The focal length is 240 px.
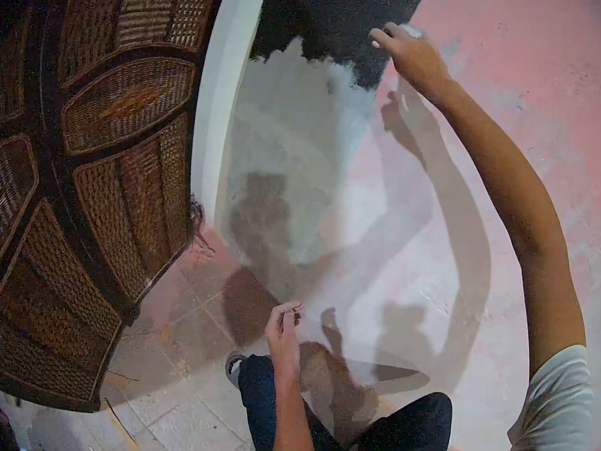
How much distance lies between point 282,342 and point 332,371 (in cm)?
79.8

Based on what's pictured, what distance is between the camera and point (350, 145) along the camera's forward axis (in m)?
0.604

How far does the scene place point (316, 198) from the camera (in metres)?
0.753

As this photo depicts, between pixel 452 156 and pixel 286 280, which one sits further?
pixel 286 280

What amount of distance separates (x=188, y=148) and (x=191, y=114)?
13.9 cm

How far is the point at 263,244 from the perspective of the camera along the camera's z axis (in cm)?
105.9

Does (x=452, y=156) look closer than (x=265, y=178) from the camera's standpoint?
Yes

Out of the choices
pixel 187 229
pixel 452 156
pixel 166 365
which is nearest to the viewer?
pixel 452 156

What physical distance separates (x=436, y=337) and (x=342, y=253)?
1.417ft

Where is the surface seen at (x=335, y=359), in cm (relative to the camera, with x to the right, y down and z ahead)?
(15.9, 65.2, 104.4)

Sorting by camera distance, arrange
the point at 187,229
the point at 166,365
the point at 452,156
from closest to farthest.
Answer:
the point at 452,156 → the point at 166,365 → the point at 187,229

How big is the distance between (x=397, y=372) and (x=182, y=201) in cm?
113.6

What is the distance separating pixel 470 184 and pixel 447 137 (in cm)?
11.5

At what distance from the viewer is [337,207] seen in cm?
71.4

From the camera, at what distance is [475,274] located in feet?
1.600

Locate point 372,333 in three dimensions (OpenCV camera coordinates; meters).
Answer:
(0.266, 0.408, 0.818)

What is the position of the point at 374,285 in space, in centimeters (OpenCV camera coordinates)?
(23.7, 19.3, 73.5)

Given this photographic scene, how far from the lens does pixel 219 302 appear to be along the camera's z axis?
1.117 meters

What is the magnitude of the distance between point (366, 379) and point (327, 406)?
24.2 centimetres

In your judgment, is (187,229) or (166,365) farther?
(187,229)

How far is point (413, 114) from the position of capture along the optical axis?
1.513 ft

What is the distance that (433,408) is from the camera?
0.555m

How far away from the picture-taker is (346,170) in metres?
0.638
